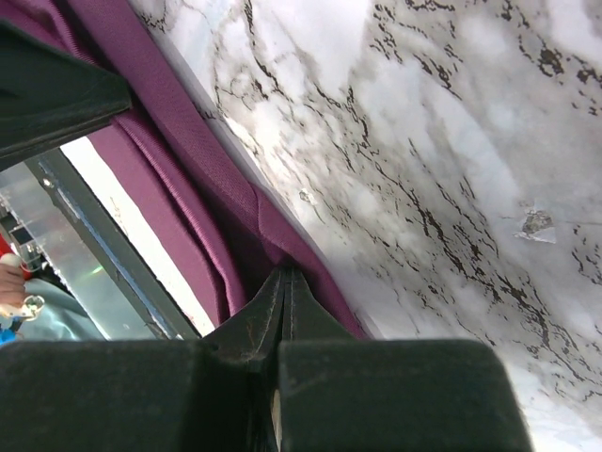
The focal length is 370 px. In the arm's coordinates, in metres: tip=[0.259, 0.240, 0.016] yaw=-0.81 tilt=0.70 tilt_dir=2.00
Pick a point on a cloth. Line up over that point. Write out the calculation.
Cloth: pixel (224, 234)
Where the gripper would land: (298, 267)
Gap right in the picture ≈ -0.026 m
Gap up in the picture ≈ 0.013 m
Picture right, in the arm's axes = (cos(yaw), sin(yaw)) = (cos(-0.81), sin(-0.81)) = (0.689, -0.724)
Picture up, in the arm's axes = (-sin(yaw), cos(yaw)) = (0.724, 0.689)
Move = gap right * picture right + gap up * picture up = -0.026 * (0.689, -0.724) + 0.013 * (0.724, 0.689) = (-0.009, 0.028) m
Goal = tip + move = (0.259, 0.240) + (-0.009, 0.028) = (0.250, 0.268) m
Length of the move = sqrt((-0.009)^2 + 0.028^2) = 0.029 m
Already lined up (within 0.02 m)? 0.029 >= 0.02, so no
